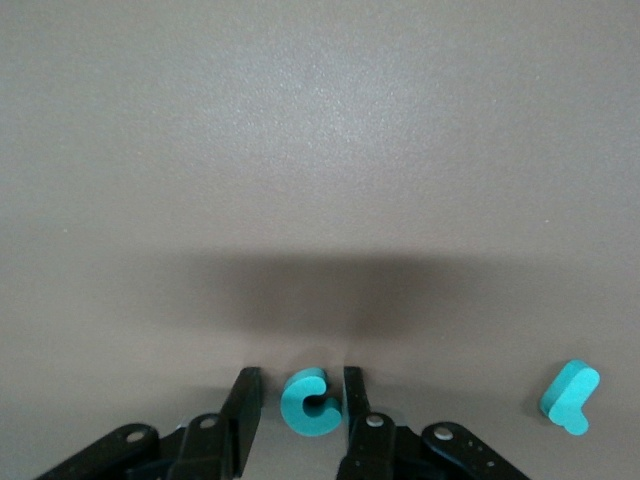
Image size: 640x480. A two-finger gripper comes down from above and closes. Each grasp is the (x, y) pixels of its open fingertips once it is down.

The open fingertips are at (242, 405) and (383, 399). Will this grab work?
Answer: Yes

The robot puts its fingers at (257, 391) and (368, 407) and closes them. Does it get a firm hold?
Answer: Yes

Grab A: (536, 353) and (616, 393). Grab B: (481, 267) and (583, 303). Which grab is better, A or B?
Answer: A

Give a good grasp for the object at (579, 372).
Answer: [[490, 377], [639, 418]]

